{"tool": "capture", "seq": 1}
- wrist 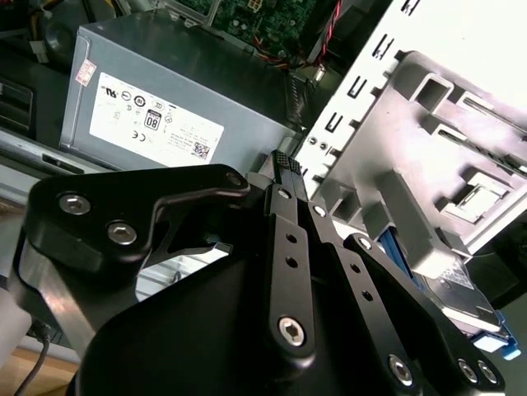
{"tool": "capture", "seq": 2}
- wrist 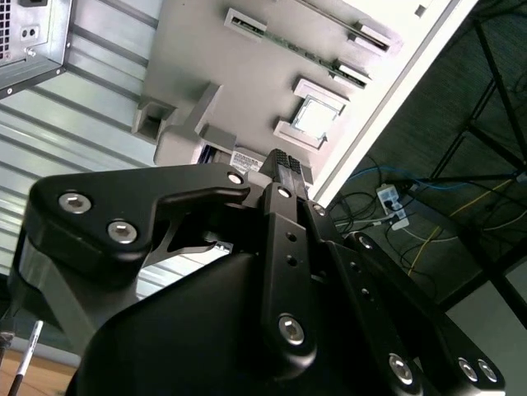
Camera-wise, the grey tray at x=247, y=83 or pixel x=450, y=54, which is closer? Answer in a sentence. The grey tray at x=247, y=83 is closer.
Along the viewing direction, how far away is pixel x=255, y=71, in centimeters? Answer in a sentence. Its depth is about 32.4 cm.
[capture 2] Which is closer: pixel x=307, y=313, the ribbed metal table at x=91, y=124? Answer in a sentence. Pixel x=307, y=313 is nearer the lens.
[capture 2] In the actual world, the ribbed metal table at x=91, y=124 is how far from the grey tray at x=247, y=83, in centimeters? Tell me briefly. ~18.7 cm
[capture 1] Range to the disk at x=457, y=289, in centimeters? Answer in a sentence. The disk at x=457, y=289 sits about 33.5 cm away.
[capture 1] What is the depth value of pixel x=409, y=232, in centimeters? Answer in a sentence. That's 30.9 cm.
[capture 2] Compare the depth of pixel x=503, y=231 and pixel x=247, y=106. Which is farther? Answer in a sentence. The more distant is pixel x=503, y=231.
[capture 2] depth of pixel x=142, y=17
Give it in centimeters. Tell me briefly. 30.8 cm or so.
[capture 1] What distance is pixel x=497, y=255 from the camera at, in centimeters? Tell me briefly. About 154.9 cm from the camera.
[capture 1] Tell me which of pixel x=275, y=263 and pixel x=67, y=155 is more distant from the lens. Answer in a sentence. I'd go with pixel x=67, y=155.
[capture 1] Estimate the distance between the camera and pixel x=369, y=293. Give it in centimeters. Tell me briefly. Looks like 8.6 cm.
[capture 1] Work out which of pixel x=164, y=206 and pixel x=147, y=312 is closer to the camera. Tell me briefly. Should be pixel x=147, y=312.
